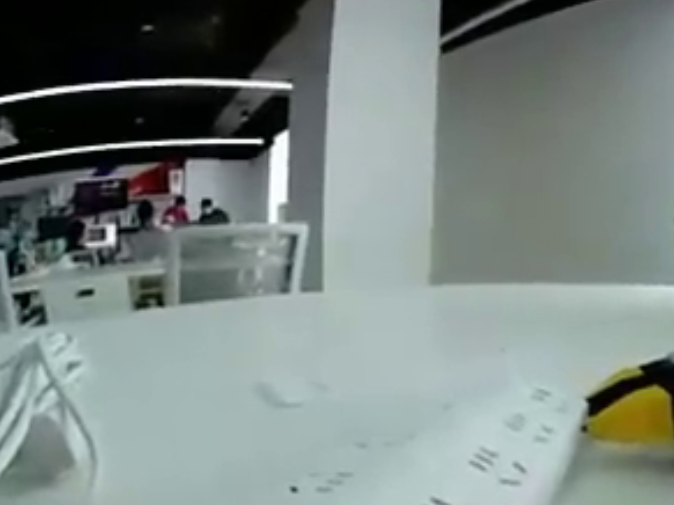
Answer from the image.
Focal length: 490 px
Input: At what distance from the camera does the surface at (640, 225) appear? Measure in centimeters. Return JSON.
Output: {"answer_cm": 230.5}
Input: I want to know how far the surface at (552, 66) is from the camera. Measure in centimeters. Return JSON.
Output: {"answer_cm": 287.4}
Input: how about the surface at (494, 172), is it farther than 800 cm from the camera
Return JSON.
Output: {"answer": false}
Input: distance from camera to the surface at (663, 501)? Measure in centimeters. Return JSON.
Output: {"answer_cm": 16.8}
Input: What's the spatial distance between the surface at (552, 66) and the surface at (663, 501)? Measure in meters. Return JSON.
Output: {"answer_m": 3.278}
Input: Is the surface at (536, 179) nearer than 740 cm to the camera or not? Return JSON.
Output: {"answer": true}
